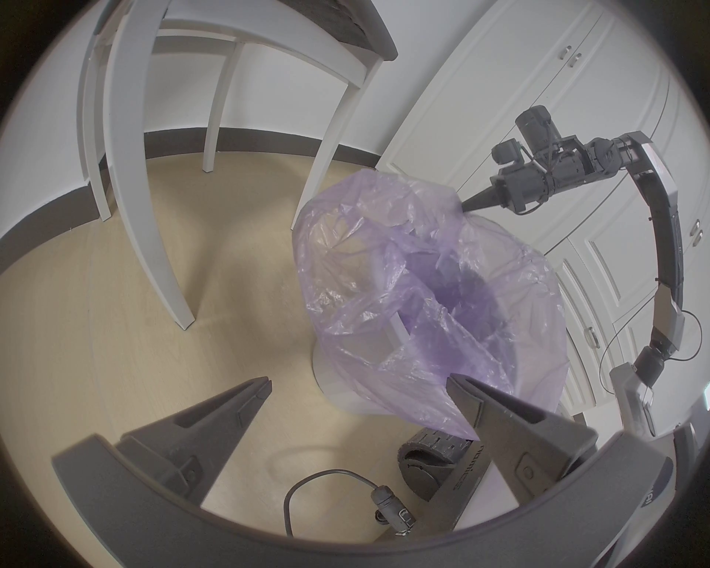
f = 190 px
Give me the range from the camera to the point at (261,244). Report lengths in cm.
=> 40.4 centimetres
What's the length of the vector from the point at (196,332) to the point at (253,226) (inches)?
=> 11.0 inches
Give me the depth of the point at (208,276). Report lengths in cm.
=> 30.5 centimetres
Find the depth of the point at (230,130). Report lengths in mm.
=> 493 millimetres
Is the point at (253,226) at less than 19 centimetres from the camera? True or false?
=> false
